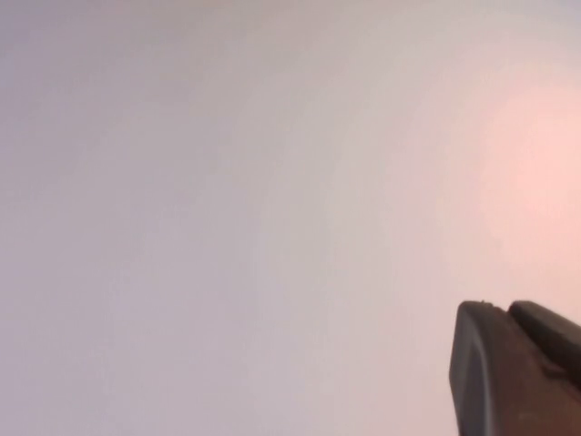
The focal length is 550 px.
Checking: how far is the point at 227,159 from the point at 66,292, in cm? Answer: I'd say 18.9 cm.
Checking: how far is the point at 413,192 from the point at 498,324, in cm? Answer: I'd say 45.7 cm.
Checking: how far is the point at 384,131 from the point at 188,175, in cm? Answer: I'd say 20.3 cm.
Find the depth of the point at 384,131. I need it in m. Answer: Somewhere near 0.567 m.
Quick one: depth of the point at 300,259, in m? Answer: 0.517 m or so.
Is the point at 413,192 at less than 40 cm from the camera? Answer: no
